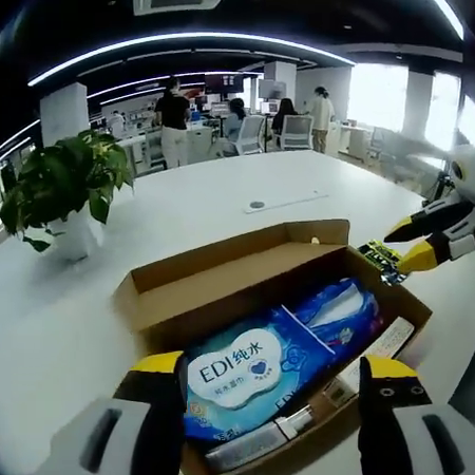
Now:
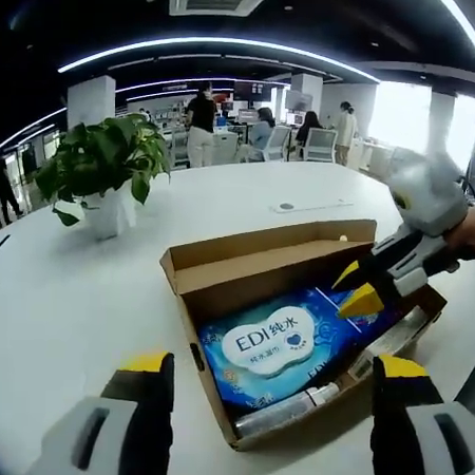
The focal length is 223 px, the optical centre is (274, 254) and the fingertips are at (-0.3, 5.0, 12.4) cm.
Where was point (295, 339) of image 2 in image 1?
[260, 367]
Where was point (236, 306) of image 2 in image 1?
[199, 332]
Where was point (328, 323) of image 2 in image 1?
[297, 346]
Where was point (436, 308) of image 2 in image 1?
[421, 319]
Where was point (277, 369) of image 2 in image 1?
[243, 401]
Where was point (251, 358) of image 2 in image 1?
[216, 390]
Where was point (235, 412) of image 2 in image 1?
[203, 446]
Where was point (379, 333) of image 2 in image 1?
[356, 352]
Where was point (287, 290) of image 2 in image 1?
[252, 311]
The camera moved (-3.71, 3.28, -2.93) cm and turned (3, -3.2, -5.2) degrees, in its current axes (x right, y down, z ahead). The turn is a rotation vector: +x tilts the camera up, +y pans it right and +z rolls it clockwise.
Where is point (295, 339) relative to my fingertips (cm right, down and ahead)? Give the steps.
In image 1: (260, 367)
Lens distortion: too large to triangulate
Depth: about 23.6 cm
Right of the camera: about 2.3 cm
Down from the camera: about 9.5 cm
From the fingertips = (right, down, depth) - fingertips = (2.3, 9.5, 23.6) - (-0.3, 5.0, 12.4) = (2.6, 4.5, 11.2) cm
Is that point where the fingertips would close? no
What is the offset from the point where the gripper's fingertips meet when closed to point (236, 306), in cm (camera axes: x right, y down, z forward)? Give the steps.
In image 1: (199, 332)
Lens distortion: too large to triangulate
Depth: about 25.5 cm
Right of the camera: about -4.4 cm
Down from the camera: about 6.2 cm
From the fingertips = (right, down, depth) - fingertips = (-4.4, 6.2, 25.5) - (-0.3, 5.0, 12.4) = (-4.1, 1.2, 13.1) cm
Is that point where the fingertips would close? no
